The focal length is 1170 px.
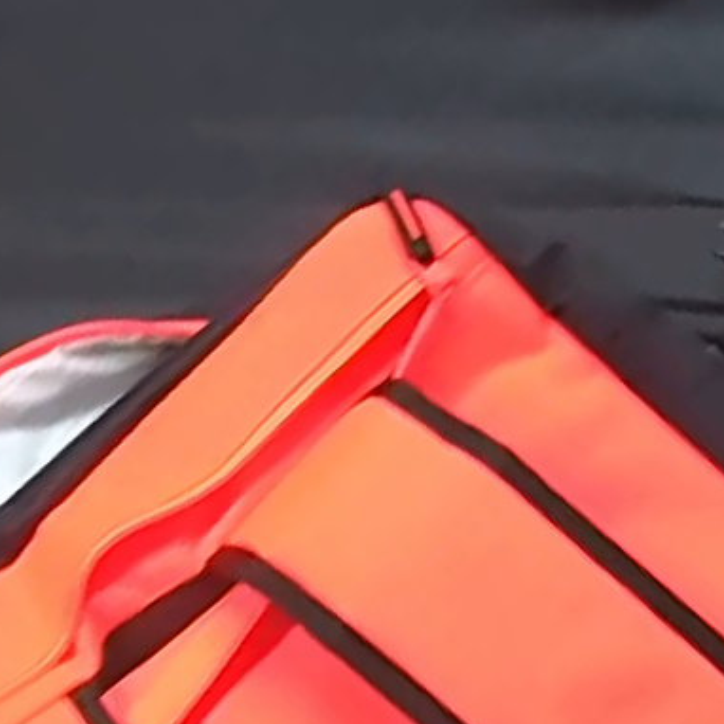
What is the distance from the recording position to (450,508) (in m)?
0.355

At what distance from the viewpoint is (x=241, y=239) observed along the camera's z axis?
1.769 ft

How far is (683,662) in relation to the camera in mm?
339

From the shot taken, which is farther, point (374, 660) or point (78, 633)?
point (78, 633)

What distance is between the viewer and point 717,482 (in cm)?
40.1

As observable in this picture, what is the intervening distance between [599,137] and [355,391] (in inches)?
7.85

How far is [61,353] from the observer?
447 millimetres

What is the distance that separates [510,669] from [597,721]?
0.029m

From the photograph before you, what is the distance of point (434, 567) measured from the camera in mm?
349

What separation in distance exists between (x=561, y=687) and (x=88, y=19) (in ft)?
1.851

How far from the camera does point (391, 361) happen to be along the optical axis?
1.356ft

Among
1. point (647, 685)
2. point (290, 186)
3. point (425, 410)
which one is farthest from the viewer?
point (290, 186)

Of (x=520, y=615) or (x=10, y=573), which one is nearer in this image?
(x=520, y=615)

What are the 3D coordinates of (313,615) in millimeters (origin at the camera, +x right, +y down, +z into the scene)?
(-14, 75, 351)

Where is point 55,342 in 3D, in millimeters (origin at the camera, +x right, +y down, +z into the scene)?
(-113, -8, 446)

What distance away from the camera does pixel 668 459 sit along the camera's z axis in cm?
40.5

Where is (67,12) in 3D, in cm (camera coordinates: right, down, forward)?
(-18.5, -22.1, 74.6)

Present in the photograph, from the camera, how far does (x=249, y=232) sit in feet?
1.771

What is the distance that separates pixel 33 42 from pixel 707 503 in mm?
544

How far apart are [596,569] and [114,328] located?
0.205 m

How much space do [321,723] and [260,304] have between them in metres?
0.150

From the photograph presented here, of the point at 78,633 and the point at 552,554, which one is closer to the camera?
the point at 552,554

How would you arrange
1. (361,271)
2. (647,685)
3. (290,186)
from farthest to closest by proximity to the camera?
(290,186) → (361,271) → (647,685)
